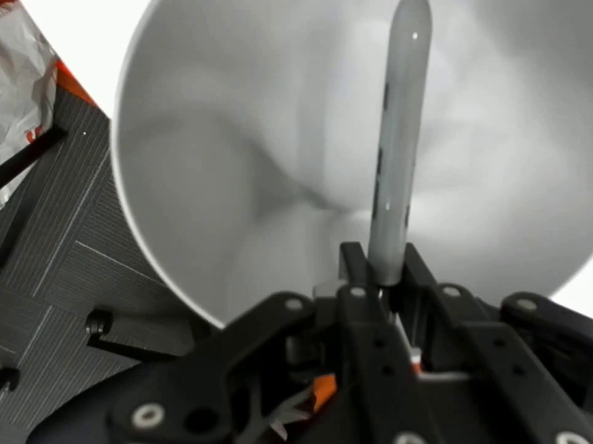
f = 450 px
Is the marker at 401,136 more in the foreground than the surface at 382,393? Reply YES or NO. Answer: NO
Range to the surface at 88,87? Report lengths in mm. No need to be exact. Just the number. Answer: 201
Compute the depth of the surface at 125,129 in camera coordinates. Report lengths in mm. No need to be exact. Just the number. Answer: 135
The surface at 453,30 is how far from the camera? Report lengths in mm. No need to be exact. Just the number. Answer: 182
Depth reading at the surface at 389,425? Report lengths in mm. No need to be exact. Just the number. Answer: 72
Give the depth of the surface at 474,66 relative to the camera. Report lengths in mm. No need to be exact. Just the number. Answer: 189
